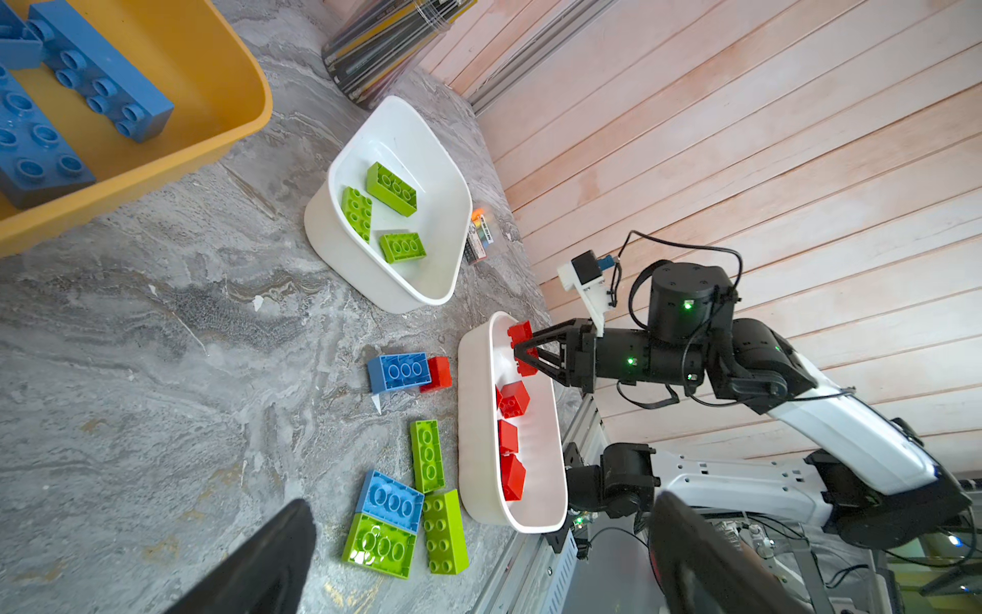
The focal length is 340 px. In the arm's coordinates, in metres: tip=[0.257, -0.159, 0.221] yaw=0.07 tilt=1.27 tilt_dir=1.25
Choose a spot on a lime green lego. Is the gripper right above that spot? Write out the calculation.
Lime green lego: at (380, 546)
Where the gripper would land: (200, 551)
Offset right in the image ≈ 0.128 m
Offset up in the image ≈ 0.008 m
Image right, in the arm's axes = (cos(yaw), sin(yaw)) = (cos(0.07), sin(0.07)) = (0.998, 0.070)
Image up, in the arm's axes = (-sin(yaw), cos(yaw)) = (-0.070, 0.998)
Move = offset right × image right + offset up × image up = 0.128 × (0.998, 0.070) + 0.008 × (-0.070, 0.998) = (0.127, 0.017) m
Target = tip + move = (0.257, -0.159) + (0.127, 0.017) = (0.384, -0.142) m
Distance to move = √(0.127² + 0.017²) = 0.128 m
Lined up (within 0.02 m)? 0.128 ≥ 0.02, so no
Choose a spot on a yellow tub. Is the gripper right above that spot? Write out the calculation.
Yellow tub: at (175, 37)
Where the gripper would land: (200, 551)
Offset right in the image ≈ -0.150 m
Offset up in the image ≈ 0.296 m
Image right, in the arm's axes = (cos(yaw), sin(yaw)) = (cos(0.07), sin(0.07)) = (0.998, 0.070)
Image up, in the arm's axes = (-sin(yaw), cos(yaw)) = (-0.070, 0.998)
Move = offset right × image right + offset up × image up = -0.150 × (0.998, 0.070) + 0.296 × (-0.070, 0.998) = (-0.170, 0.285) m
Target = tip + move = (0.257, -0.159) + (-0.170, 0.285) = (0.087, 0.126) m
Distance to move = √((-0.170)² + 0.285²) = 0.332 m
Lined up (within 0.02 m)? 0.332 ≥ 0.02, so no
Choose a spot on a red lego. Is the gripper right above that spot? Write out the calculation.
Red lego: at (513, 469)
Where the gripper would land: (200, 551)
Offset right in the image ≈ 0.295 m
Offset up in the image ≈ 0.090 m
Image right, in the arm's axes = (cos(yaw), sin(yaw)) = (cos(0.07), sin(0.07)) = (0.998, 0.070)
Image up, in the arm's axes = (-sin(yaw), cos(yaw)) = (-0.070, 0.998)
Move = offset right × image right + offset up × image up = 0.295 × (0.998, 0.070) + 0.090 × (-0.070, 0.998) = (0.288, 0.110) m
Target = tip + move = (0.257, -0.159) + (0.288, 0.110) = (0.545, -0.049) m
Distance to move = √(0.288² + 0.110²) = 0.308 m
Lined up (within 0.02 m)? 0.308 ≥ 0.02, so no
